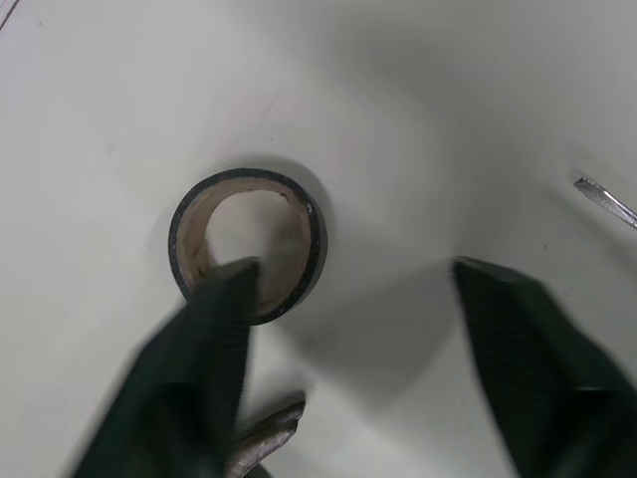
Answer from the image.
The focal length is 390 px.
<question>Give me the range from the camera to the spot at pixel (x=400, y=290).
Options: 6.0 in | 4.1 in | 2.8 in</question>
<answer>4.1 in</answer>
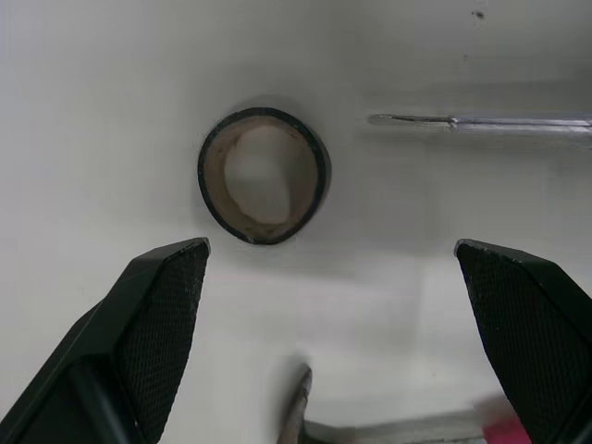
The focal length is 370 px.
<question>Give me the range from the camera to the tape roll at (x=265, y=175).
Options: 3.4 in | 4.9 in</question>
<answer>4.9 in</answer>
